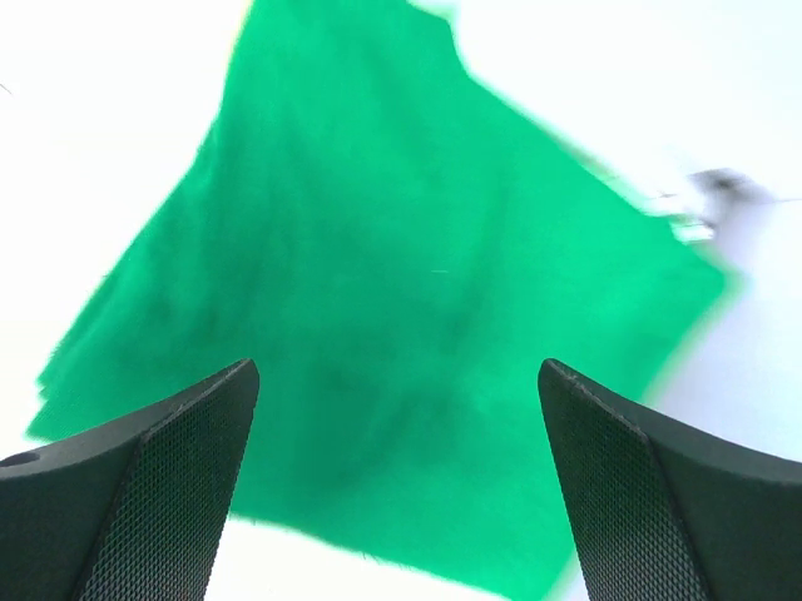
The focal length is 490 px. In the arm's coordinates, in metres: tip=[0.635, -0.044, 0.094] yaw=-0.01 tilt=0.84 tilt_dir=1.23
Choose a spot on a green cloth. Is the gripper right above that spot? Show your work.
Green cloth: pixel (374, 232)
Going straight down, the gripper lands at: (345, 336)
Error right in the image ≈ 0.013 m
Error up in the image ≈ 0.044 m
Image right, in the arm's axes = (cos(yaw), sin(yaw)) = (cos(-0.01), sin(-0.01)) = (1.000, -0.010)
Image up, in the arm's axes = (-sin(yaw), cos(yaw)) = (0.010, 1.000)
Move = error right · image right + error up · image up = 0.013 · (1.000, -0.010) + 0.044 · (0.010, 1.000) = (0.013, 0.044) m
Target = tip + move = (0.635, -0.044) + (0.013, 0.044) = (0.648, 0.000) m
Distance to move = √(0.013² + 0.044²) = 0.046 m
Lined up (within 0.02 m)? 0.046 ≥ 0.02, so no
